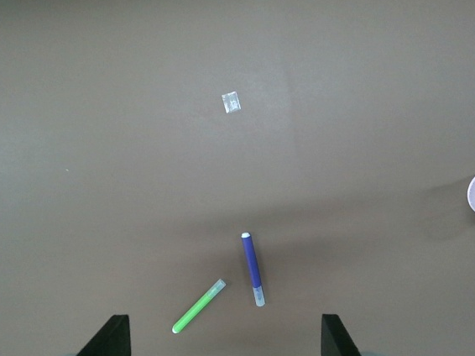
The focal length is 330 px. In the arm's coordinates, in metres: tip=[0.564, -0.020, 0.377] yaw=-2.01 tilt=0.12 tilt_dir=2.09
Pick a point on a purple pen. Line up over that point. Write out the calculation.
Purple pen: at (252, 268)
Going straight down, the gripper lands at: (257, 193)
Gap right in the picture ≈ -0.009 m
Gap up in the picture ≈ -0.128 m
Picture right, in the arm's axes = (cos(yaw), sin(yaw)) = (cos(-2.01), sin(-2.01)) = (-0.425, -0.905)
Picture up, in the arm's axes = (-sin(yaw), cos(yaw)) = (0.905, -0.425)
Move = gap right * picture right + gap up * picture up = -0.009 * (-0.425, -0.905) + (-0.128) * (0.905, -0.425) = (-0.112, 0.063) m
Goal = tip + move = (0.564, -0.020) + (-0.112, 0.063) = (0.452, 0.043) m
Length of the move = sqrt((-0.112)^2 + 0.063^2) = 0.129 m
Lined up before moving (within 0.02 m)? 0.129 >= 0.02, so no
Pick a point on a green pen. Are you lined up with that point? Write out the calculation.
Green pen: at (199, 306)
Going straight down, the gripper lands at: (257, 193)
Gap right in the picture ≈ -0.104 m
Gap up in the picture ≈ -0.198 m
Picture right, in the arm's axes = (cos(yaw), sin(yaw)) = (cos(-2.01), sin(-2.01)) = (-0.425, -0.905)
Picture up, in the arm's axes = (-sin(yaw), cos(yaw)) = (0.905, -0.425)
Move = gap right * picture right + gap up * picture up = -0.104 * (-0.425, -0.905) + (-0.198) * (0.905, -0.425) = (-0.135, 0.178) m
Goal = tip + move = (0.564, -0.020) + (-0.135, 0.178) = (0.429, 0.158) m
Length of the move = sqrt((-0.135)^2 + 0.178^2) = 0.223 m
Lined up (within 0.02 m)? 0.223 >= 0.02, so no
